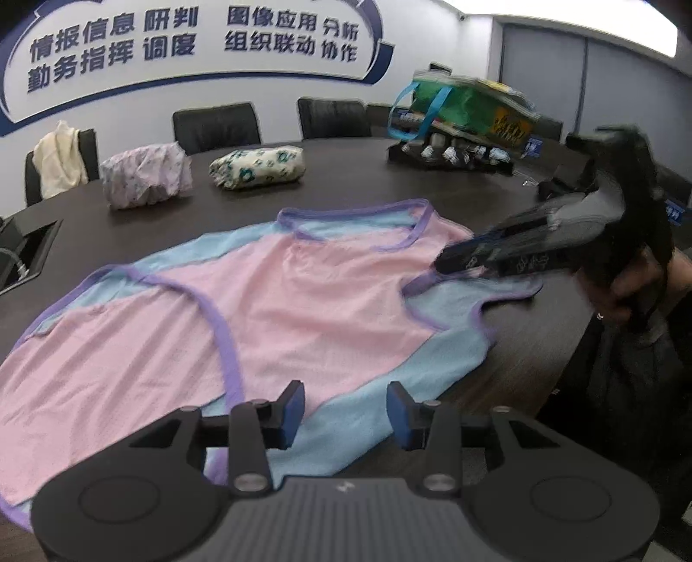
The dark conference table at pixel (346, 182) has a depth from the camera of 0.605 meters.
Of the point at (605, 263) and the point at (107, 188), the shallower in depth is the point at (605, 263).
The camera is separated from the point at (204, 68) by 1.847 meters.
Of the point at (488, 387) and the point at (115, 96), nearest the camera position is the point at (488, 387).
